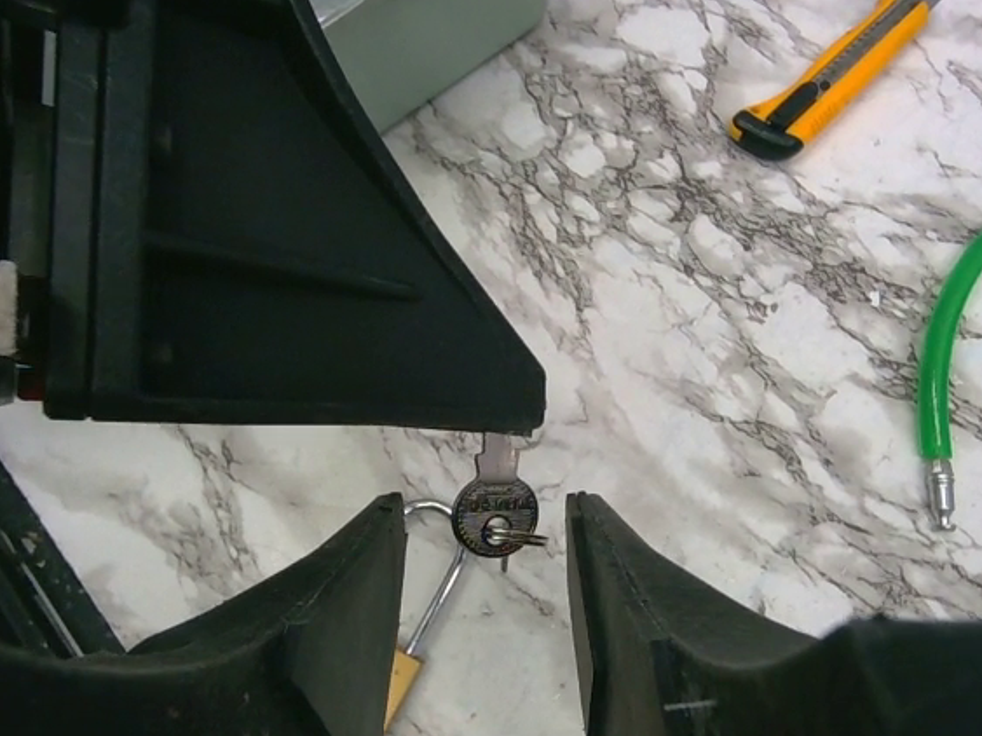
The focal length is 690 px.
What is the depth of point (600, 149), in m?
0.390
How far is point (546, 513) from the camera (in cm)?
33.6
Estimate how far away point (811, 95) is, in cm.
36.0
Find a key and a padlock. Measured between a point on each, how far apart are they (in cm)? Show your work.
Key: at (496, 513), depth ≈ 14.6 cm
Padlock: at (407, 660), depth ≈ 31.2 cm
Difference in the image plane ≈ 10.0 cm
Depth difference = 31.2 - 14.6 = 16.6 cm
Straight-line distance = sqrt(difference in the image plane^2 + depth difference^2) = sqrt(10.0^2 + 16.6^2) = 19.4 cm
